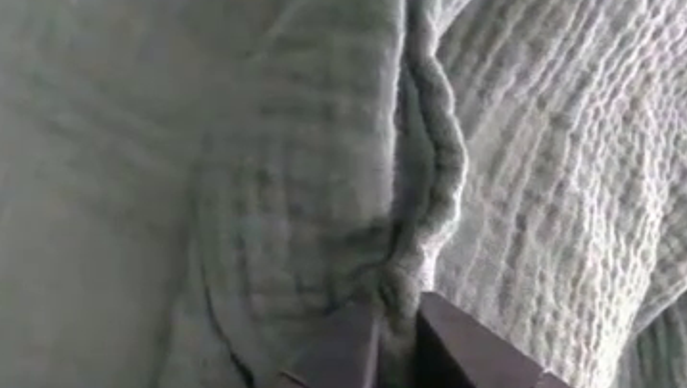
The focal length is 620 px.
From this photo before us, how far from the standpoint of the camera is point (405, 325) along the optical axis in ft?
0.318

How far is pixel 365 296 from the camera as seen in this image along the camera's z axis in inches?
4.06

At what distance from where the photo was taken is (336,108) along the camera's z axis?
0.359ft

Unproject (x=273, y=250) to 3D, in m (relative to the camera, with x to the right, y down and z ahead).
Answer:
(-0.012, 0.010, 0.108)

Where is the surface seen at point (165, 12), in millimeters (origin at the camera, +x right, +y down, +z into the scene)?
(-34, -35, 121)

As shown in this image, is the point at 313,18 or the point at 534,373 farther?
the point at 313,18

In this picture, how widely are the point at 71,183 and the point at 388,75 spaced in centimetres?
5.9

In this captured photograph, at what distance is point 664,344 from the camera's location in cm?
19.5

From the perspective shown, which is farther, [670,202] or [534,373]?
[670,202]

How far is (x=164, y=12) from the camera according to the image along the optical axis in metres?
0.121

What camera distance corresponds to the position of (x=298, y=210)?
108 mm

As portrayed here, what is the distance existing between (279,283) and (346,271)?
12 millimetres

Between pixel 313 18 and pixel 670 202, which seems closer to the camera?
pixel 313 18

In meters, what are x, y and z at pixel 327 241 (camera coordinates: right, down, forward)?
(-0.003, 0.008, 0.107)

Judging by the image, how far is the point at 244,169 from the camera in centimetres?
11.2

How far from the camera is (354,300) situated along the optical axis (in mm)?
101

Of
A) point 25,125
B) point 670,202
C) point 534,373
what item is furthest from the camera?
point 670,202

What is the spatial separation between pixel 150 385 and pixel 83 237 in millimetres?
30

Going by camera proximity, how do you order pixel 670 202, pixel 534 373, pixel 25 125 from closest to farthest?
pixel 534 373 < pixel 25 125 < pixel 670 202

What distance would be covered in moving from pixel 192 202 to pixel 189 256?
0.010 m

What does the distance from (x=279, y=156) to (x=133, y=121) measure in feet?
0.096

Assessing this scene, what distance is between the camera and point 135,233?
114 millimetres
